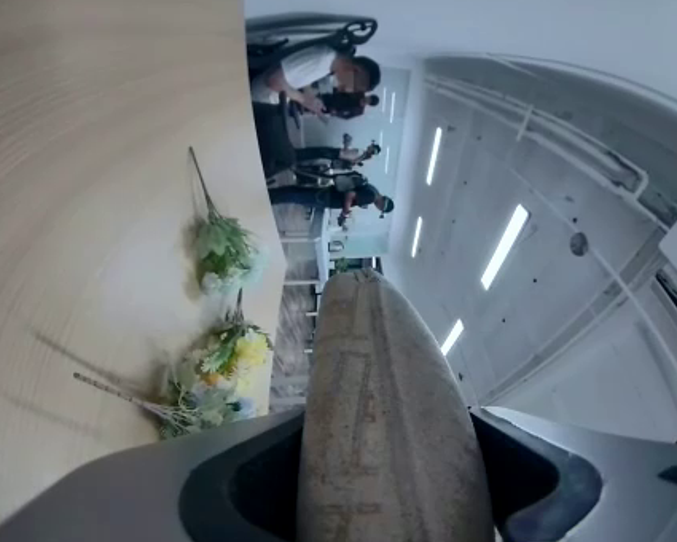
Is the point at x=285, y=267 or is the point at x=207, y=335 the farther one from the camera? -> Probably the point at x=285, y=267.
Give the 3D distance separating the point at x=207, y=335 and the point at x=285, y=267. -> approx 0.63 meters
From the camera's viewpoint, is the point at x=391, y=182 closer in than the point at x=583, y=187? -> no
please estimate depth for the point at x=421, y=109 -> It's roughly 4.03 meters from the lens.
